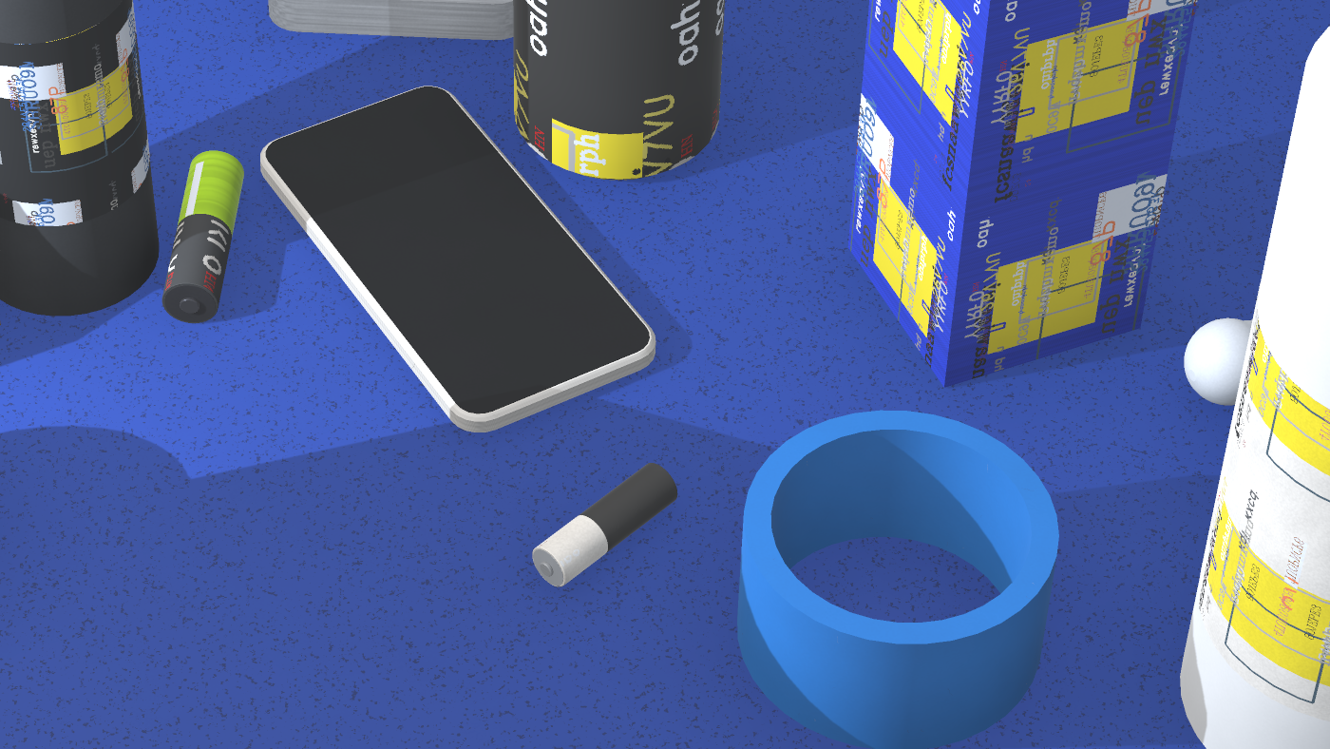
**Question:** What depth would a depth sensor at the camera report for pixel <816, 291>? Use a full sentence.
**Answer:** Pixel <816, 291> sits 44.6 inches from the camera.

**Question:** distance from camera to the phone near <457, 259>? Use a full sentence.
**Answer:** From where the picture was taken, the phone near <457, 259> is about 44.4 inches away.

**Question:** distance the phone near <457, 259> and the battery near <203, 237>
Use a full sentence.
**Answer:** The vector from the phone near <457, 259> to the battery near <203, 237> has a length of 3.3 inches.

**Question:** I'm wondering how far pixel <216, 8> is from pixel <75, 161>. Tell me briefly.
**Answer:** Straight-line distance, pixel <75, 161> to pixel <216, 8>: 6.8 inches.

